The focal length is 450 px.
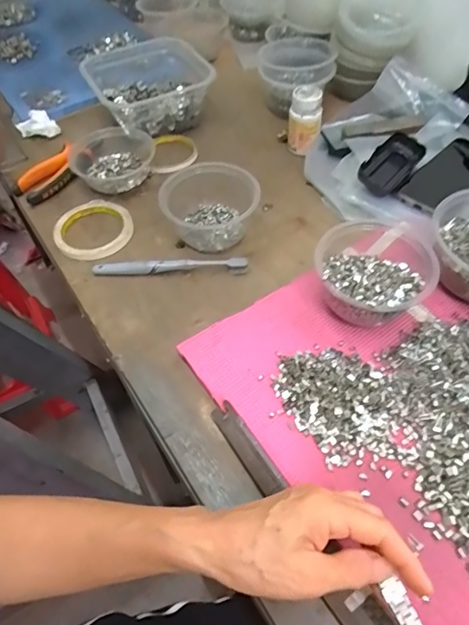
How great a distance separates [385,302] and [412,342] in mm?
61

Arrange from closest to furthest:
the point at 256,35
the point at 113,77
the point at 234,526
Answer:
the point at 234,526 < the point at 113,77 < the point at 256,35

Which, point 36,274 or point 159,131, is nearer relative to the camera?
point 159,131

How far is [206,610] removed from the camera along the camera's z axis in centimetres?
47.2

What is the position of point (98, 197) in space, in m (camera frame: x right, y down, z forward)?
(-0.183, -0.155, 0.609)

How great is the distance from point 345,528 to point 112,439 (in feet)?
2.58

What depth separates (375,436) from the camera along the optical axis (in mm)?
393

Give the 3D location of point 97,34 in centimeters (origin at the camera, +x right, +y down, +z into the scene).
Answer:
(-24.9, -50.5, 82.2)

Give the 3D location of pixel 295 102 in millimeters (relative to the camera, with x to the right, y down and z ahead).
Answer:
(82, -282, 606)

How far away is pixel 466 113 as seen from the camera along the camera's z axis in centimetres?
65.3

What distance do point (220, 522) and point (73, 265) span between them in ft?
1.19

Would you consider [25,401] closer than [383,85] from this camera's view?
No

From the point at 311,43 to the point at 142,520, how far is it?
0.72m

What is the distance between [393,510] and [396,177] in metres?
0.42

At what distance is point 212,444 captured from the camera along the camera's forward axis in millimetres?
413

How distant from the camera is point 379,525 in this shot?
0.28 m

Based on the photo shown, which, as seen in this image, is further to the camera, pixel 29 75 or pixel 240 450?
pixel 29 75

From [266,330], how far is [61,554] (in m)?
0.26

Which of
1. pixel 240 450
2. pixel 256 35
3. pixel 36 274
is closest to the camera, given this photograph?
pixel 240 450

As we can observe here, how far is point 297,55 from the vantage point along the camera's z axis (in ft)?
2.38

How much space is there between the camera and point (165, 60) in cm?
72.6

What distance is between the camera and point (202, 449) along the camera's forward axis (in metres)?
0.41

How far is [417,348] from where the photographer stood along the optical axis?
0.44 m
